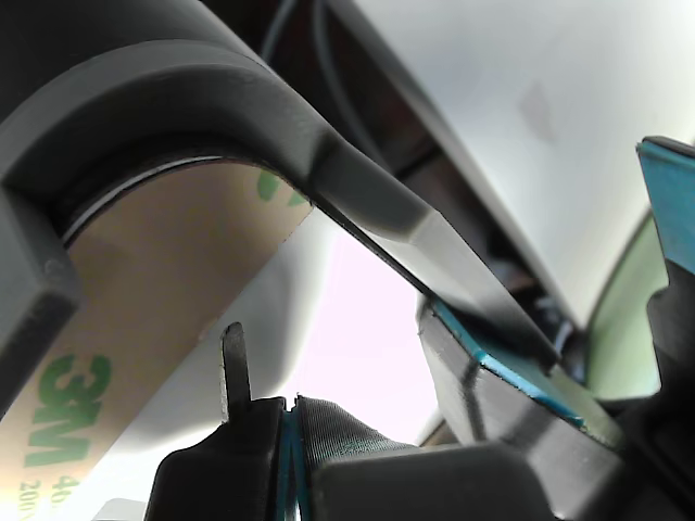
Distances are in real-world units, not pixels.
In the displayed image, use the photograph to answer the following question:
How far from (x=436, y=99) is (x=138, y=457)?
196 mm

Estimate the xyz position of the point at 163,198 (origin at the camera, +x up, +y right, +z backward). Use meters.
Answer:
(0.010, -0.025, -0.091)

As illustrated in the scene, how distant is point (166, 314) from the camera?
10.5cm

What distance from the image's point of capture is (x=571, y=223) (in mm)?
416

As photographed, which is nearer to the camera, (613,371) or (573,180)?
(573,180)

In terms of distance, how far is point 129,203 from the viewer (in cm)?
8.8

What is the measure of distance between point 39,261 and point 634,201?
447 millimetres

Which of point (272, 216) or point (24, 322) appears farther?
point (272, 216)

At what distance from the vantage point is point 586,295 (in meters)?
0.50

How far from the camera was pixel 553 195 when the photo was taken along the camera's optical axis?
382 millimetres

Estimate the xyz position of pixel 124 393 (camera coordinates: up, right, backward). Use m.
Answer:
(-0.018, -0.036, -0.108)

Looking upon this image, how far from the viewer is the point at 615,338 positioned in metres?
0.53

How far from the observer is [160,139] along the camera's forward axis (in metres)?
0.09

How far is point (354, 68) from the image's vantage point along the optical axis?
9.49 inches

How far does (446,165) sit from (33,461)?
0.23 metres

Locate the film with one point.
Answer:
(164, 294)

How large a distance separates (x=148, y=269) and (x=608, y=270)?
0.45 m
